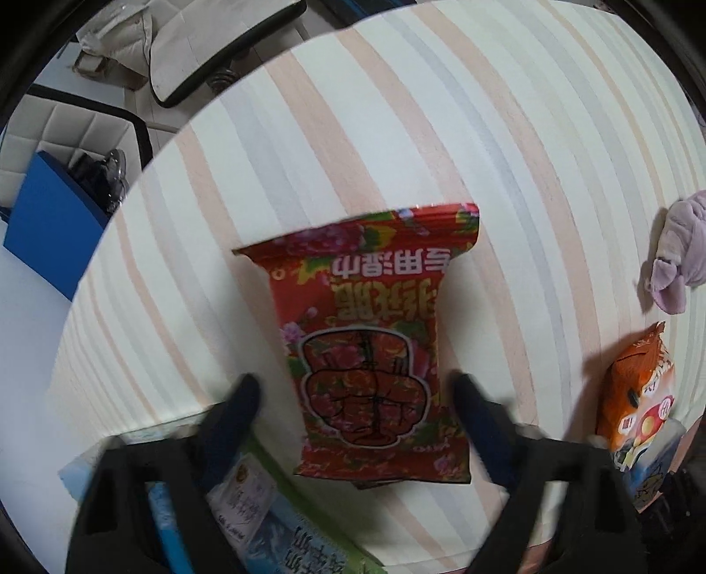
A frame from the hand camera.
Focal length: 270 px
**What is the depth value of the surface at [412, 173]?
[A] 3cm
[B] 9cm
[C] 16cm
[D] 5cm**
[B] 9cm

**what is distance of the surface at [536, 327] to the camera
[A] 10cm
[B] 6cm**
[A] 10cm

**Could you estimate how far the surface at [335, 383] is from the camera?
[A] 29cm
[B] 11cm
[C] 18cm
[D] 47cm**
[B] 11cm

**Out of the surface at [317, 490] and the surface at [508, 361], which is closer in?
[A] the surface at [317, 490]
[B] the surface at [508, 361]**
[B] the surface at [508, 361]

**In this image, is the surface at [206, 210] over 9cm away from the camera?
[A] Yes
[B] No**
[A] Yes

**Guess how far the surface at [198, 168] is from the lens.
[A] 16cm
[B] 7cm
[C] 23cm
[D] 10cm**
[D] 10cm

**Compute the norm of the vector from the surface at [536, 327] to the surface at [206, 210].
[A] 16cm
[B] 88cm
[C] 50cm
[D] 28cm**
[A] 16cm

